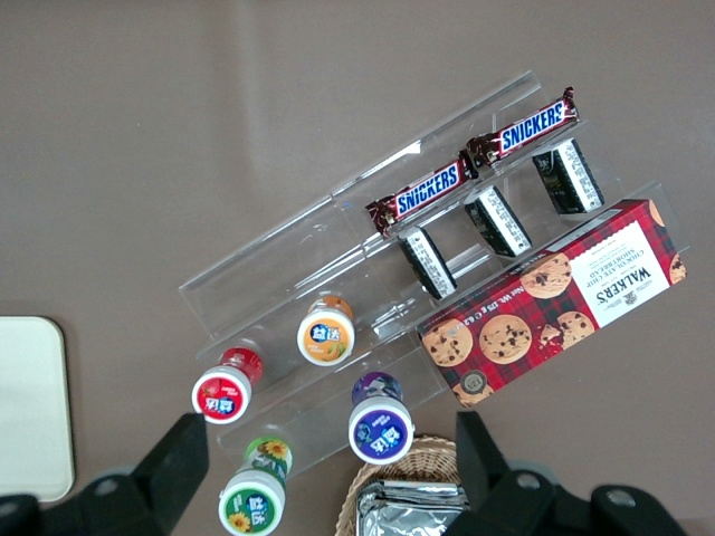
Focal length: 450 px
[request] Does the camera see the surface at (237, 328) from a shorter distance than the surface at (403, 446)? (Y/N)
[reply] N
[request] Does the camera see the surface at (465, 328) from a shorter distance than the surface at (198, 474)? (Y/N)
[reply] N
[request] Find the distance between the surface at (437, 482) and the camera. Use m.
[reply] 0.577
